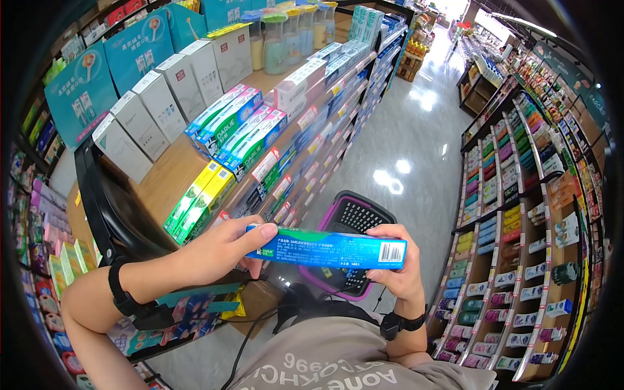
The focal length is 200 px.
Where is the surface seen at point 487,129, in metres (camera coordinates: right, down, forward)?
(2.141, -0.788, 1.658)

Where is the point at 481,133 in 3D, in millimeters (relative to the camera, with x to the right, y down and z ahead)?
(2155, -766, 1815)

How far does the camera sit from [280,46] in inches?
20.50

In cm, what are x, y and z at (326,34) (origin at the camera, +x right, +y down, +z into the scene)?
(5.7, -71.6, 69.0)

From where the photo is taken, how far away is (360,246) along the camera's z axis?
226 millimetres

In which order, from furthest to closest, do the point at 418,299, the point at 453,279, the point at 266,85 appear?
the point at 453,279 > the point at 266,85 > the point at 418,299

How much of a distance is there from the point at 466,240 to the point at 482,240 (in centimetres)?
19.1

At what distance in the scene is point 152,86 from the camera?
0.292 m

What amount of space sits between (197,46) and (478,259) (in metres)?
2.113

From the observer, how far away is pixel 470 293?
39.88 inches

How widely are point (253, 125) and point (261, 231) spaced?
1.050 ft

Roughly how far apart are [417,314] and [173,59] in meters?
0.786

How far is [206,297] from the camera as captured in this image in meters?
0.529

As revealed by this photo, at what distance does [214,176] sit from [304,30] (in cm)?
64.3

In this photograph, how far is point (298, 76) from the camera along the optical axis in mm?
439

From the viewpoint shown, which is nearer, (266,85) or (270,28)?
(270,28)

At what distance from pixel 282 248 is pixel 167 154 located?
1.538ft

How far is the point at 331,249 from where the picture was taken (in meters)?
0.223

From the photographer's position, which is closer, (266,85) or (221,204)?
(221,204)

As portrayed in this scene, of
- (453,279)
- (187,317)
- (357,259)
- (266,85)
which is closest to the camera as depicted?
(357,259)

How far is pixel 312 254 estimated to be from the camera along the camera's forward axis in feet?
0.727

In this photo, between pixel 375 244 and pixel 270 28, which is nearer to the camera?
pixel 375 244

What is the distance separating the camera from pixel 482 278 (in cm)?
120.4
